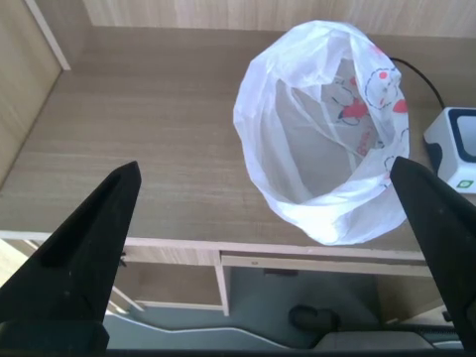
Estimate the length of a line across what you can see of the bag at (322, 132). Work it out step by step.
Actual size ≈ 22.6 cm
Edges: (238, 132), (408, 132)
Size in the image = 408 - 238 = 170 px
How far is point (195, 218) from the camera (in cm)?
44.8
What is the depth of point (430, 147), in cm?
49.3
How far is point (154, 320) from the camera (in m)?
1.035
